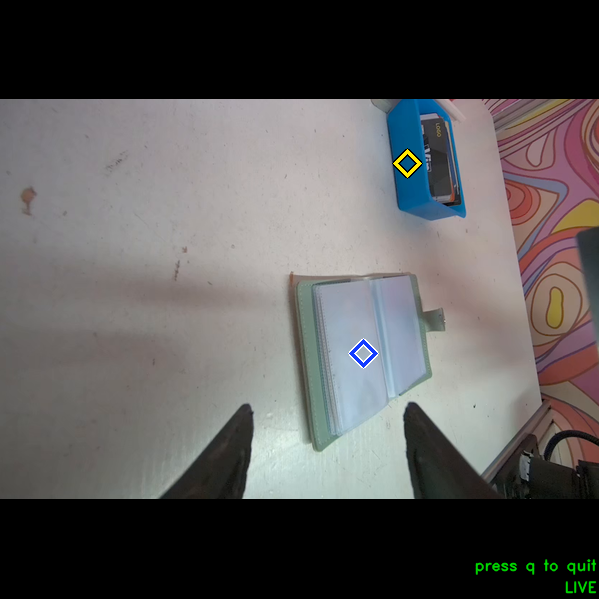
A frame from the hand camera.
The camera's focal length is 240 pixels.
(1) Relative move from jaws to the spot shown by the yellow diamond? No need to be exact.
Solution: 9 cm to the right, 8 cm up and 22 cm forward.
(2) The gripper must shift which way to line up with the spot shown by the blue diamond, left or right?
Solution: It's right for the spot shown by the blue diamond.
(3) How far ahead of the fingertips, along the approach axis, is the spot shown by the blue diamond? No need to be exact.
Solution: That'd be 8 cm.
